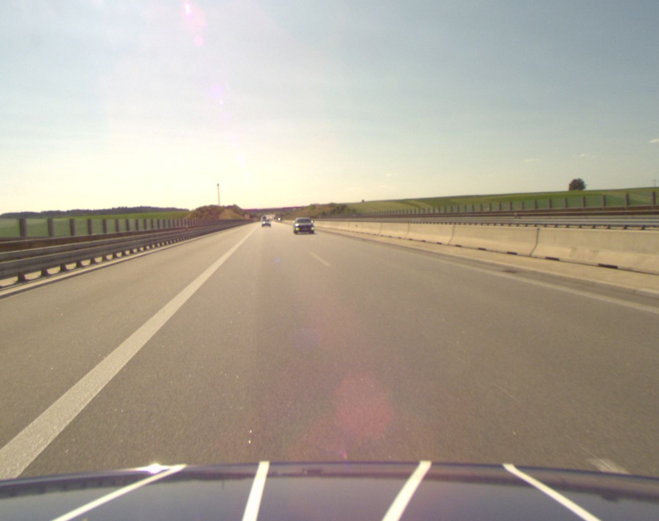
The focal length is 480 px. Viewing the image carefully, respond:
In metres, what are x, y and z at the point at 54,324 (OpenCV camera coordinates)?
(-4.70, 1.09, 7.60)

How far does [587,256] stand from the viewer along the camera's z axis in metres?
12.2

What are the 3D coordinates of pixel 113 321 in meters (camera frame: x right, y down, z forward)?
(-3.68, 1.04, 7.70)

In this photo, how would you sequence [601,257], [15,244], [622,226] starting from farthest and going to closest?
[622,226]
[15,244]
[601,257]

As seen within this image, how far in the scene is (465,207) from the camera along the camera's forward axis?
55.6m

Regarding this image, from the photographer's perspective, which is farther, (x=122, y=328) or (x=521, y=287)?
(x=521, y=287)

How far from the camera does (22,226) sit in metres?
14.1

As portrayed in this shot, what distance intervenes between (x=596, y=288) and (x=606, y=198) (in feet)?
90.0

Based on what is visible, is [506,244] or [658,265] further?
[506,244]

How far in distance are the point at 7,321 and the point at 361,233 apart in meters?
29.5

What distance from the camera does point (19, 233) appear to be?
14040mm

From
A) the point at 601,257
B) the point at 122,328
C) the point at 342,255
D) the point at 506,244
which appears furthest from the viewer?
the point at 342,255

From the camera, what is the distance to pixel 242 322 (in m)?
7.60

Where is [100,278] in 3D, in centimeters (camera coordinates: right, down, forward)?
(-702, 55, 1367)

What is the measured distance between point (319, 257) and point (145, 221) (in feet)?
52.0

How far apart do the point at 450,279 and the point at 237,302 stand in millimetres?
5489

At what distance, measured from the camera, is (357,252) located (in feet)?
69.9

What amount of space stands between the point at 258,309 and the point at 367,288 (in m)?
3.22

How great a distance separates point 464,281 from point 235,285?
18.0ft

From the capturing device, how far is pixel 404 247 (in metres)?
22.6

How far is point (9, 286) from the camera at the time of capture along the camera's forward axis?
38.3ft

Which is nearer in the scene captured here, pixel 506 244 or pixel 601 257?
pixel 601 257

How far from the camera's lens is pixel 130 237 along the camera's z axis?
1001 inches
